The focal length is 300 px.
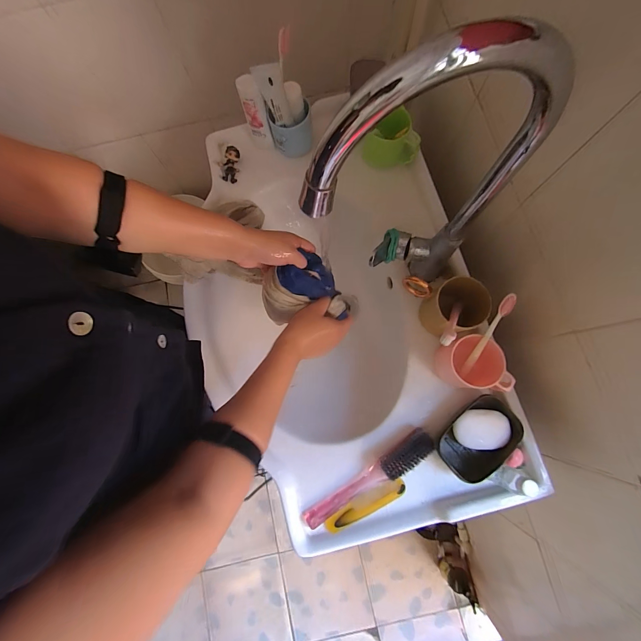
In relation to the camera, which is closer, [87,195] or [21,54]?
[87,195]

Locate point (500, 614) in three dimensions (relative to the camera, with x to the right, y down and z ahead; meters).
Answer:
(0.578, 0.948, 0.977)

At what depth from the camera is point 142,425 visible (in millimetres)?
273

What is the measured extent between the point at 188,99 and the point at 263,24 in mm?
259

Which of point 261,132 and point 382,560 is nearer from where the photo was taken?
point 261,132

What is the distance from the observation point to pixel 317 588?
1130mm

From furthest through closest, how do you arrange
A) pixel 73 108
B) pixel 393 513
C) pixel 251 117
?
pixel 73 108, pixel 251 117, pixel 393 513

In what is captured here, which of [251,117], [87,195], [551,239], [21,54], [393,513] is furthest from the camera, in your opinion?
[21,54]

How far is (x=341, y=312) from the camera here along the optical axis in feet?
1.520

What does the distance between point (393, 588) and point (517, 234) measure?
50.95 inches

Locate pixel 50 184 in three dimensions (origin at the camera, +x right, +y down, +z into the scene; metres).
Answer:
(-0.253, -0.127, 0.284)

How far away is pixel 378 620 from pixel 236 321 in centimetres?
124.6

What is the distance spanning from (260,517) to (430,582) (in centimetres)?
66.9

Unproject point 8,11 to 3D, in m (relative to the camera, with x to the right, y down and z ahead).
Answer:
(-0.572, -0.568, 0.557)

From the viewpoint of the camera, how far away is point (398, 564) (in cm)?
112.6

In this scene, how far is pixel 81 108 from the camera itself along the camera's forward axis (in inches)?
29.05

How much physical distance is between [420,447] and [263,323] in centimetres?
36.2

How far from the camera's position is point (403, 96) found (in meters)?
0.185

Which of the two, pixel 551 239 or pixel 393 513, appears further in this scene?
pixel 393 513

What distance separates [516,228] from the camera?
461mm

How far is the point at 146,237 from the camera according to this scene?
0.358m

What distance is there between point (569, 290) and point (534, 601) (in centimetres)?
107.7

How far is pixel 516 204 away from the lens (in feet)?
1.472
